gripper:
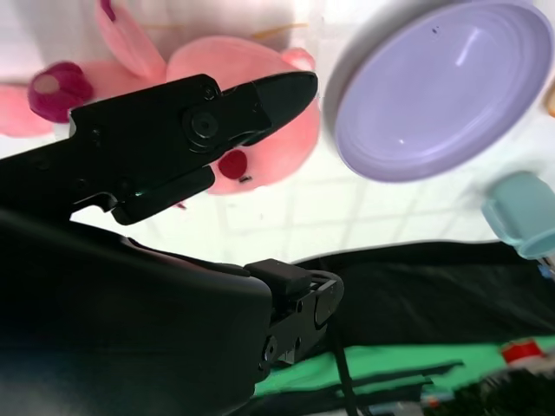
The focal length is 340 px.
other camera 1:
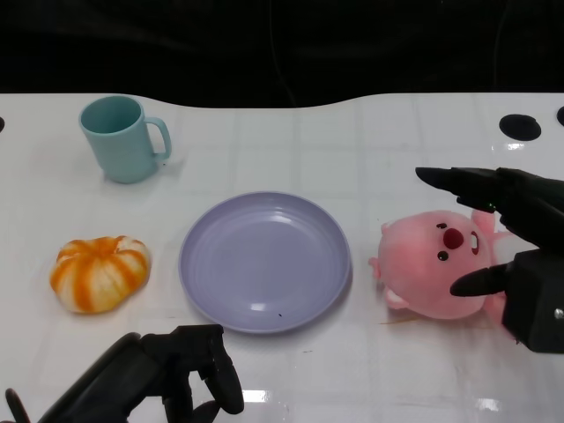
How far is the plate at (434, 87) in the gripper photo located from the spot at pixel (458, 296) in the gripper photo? Best guess: 733 millimeters.
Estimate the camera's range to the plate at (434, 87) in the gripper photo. 321 millimeters, roughly.
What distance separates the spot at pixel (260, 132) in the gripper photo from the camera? Roughly 96 millimeters from the viewpoint.
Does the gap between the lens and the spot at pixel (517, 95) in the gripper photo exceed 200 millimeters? yes
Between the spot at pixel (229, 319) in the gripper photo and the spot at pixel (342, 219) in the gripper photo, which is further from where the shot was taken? The spot at pixel (342, 219) in the gripper photo is farther.
